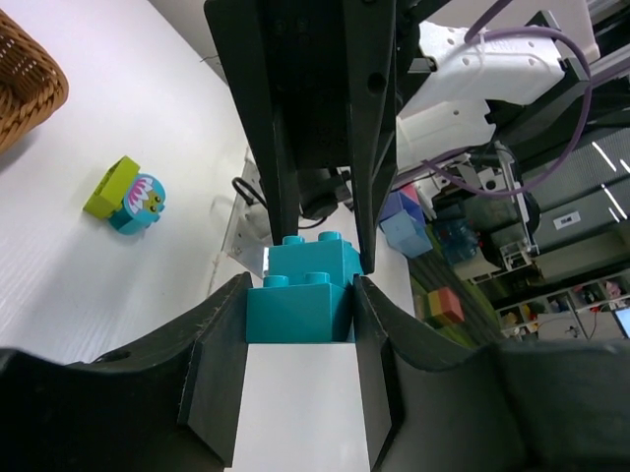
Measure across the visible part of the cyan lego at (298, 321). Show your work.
True size ≈ 1.9 cm
Edges: (298, 284), (298, 342)
Size in pixels = 342 - 284 = 58 px
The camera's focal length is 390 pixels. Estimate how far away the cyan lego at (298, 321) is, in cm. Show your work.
Distance from the camera = focal length * true size / size in pixels = 390 * 1.9 / 58 = 12.8 cm
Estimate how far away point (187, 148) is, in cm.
53.2
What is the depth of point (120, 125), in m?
0.451
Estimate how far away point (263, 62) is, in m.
0.169
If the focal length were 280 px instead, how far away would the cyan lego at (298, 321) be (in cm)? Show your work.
Distance from the camera = focal length * true size / size in pixels = 280 * 1.9 / 58 = 9.2 cm
